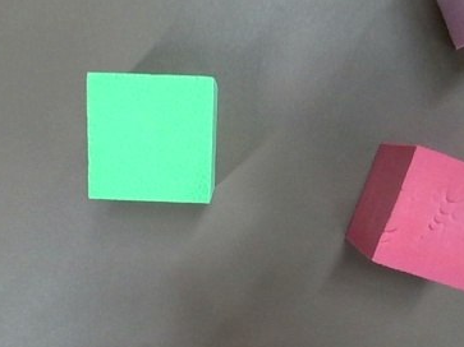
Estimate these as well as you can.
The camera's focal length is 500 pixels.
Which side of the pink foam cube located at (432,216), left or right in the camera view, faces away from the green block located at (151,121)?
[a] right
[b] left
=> a
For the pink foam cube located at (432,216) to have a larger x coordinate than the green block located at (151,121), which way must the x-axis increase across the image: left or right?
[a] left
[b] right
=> b
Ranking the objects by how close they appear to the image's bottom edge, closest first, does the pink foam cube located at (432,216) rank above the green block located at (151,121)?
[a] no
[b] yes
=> b
